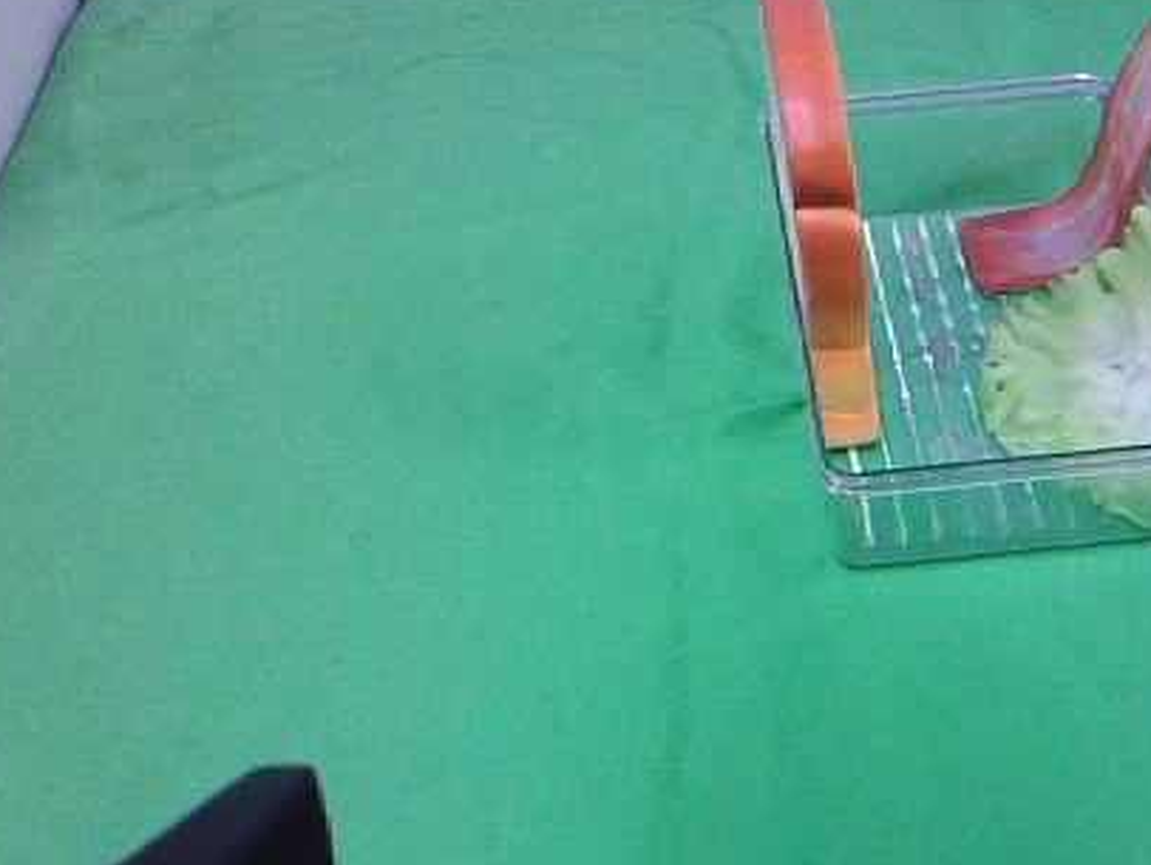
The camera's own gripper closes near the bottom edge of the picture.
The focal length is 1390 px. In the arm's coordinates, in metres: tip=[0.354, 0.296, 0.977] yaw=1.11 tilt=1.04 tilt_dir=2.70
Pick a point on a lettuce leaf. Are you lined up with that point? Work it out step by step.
Lettuce leaf: pixel (1115, 358)
Spot straight below the gripper: below the picture
Offset right in the picture ≈ 0.118 m
Offset up in the picture ≈ 0.288 m
Picture right, in the arm's axes = (cos(yaw), sin(yaw)) = (cos(1.11), sin(1.11)) = (0.445, 0.896)
Picture up, in the arm's axes = (-sin(yaw), cos(yaw)) = (-0.896, 0.445)
Move = offset right × picture right + offset up × picture up = 0.118 × (0.445, 0.896) + 0.288 × (-0.896, 0.445) = (-0.206, 0.234) m
Target = tip + move = (0.354, 0.296) + (-0.206, 0.234) = (0.148, 0.530) m
Length of the move = √((-0.206)² + 0.234²) = 0.312 m
Lined up (within 0.02 m)? 0.312 ≥ 0.02, so no
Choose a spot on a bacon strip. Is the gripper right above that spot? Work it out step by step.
Bacon strip: pixel (1092, 168)
Spot straight below the gripper: below the picture
Offset right in the picture ≈ 0.119 m
Offset up in the picture ≈ 0.370 m
Picture right, in the arm's axes = (cos(yaw), sin(yaw)) = (cos(1.11), sin(1.11)) = (0.445, 0.896)
Picture up, in the arm's axes = (-sin(yaw), cos(yaw)) = (-0.896, 0.445)
Move = offset right × picture right + offset up × picture up = 0.119 × (0.445, 0.896) + 0.370 × (-0.896, 0.445) = (-0.279, 0.271) m
Target = tip + move = (0.354, 0.296) + (-0.279, 0.271) = (0.075, 0.567) m
Length of the move = √((-0.279)² + 0.271²) = 0.389 m
Lined up (within 0.02 m)? 0.389 ≥ 0.02, so no
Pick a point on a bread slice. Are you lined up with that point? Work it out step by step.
Bread slice: pixel (815, 157)
Spot straight below the gripper: below the picture
Offset right in the picture ≈ 0.012 m
Offset up in the picture ≈ 0.268 m
Picture right, in the arm's axes = (cos(yaw), sin(yaw)) = (cos(1.11), sin(1.11)) = (0.445, 0.896)
Picture up, in the arm's axes = (-sin(yaw), cos(yaw)) = (-0.896, 0.445)
Move = offset right × picture right + offset up × picture up = 0.012 × (0.445, 0.896) + 0.268 × (-0.896, 0.445) = (-0.235, 0.130) m
Target = tip + move = (0.354, 0.296) + (-0.235, 0.130) = (0.119, 0.426) m
Length of the move = √((-0.235)² + 0.130²) = 0.269 m
Lined up (within 0.02 m)? 0.269 ≥ 0.02, so no
